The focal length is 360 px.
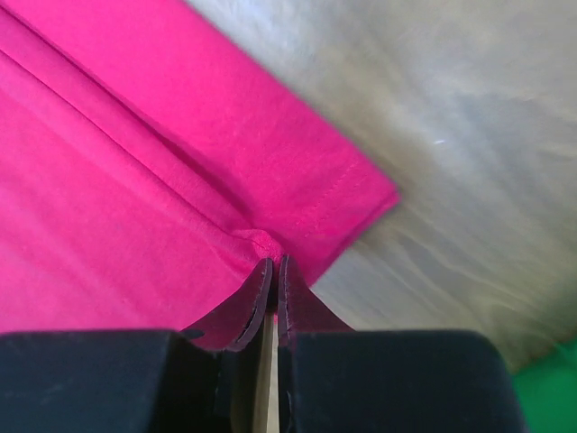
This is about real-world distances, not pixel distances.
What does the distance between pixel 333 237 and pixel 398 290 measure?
4.3 cm

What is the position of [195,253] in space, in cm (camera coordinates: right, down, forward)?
(-5.0, 1.8, 18.8)

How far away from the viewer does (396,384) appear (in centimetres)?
3.0

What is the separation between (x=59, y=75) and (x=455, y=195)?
0.632 feet

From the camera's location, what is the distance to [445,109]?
144 mm

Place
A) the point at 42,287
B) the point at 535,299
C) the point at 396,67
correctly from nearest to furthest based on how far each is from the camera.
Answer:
1. the point at 396,67
2. the point at 535,299
3. the point at 42,287

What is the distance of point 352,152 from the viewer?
155mm

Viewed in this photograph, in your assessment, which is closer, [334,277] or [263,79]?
[263,79]

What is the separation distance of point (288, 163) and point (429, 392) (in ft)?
0.455

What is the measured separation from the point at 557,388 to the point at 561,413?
0.042 ft

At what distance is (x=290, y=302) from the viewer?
94mm

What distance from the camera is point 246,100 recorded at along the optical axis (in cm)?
15.6

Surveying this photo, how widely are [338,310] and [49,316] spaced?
18.1cm

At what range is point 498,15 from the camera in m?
0.131

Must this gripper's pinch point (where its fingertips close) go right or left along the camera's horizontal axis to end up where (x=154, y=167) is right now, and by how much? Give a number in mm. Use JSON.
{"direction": "left", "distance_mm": 62}

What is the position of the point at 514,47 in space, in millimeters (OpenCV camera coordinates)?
(85, -65, 133)

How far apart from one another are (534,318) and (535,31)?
0.125m

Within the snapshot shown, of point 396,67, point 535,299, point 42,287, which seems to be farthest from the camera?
point 42,287

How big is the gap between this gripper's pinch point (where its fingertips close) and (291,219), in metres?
0.029

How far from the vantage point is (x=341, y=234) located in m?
0.166

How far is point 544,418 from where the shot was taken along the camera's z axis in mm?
145

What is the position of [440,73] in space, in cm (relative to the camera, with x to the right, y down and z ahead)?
(5.9, -5.8, 14.0)

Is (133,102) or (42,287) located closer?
(133,102)

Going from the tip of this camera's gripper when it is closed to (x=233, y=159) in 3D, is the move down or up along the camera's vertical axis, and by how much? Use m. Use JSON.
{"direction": "up", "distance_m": 0.047}

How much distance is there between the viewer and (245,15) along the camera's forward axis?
14.5 centimetres

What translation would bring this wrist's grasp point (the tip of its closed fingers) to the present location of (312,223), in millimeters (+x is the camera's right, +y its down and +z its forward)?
(16, -17, 18)

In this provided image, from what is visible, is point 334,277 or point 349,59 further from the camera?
point 334,277
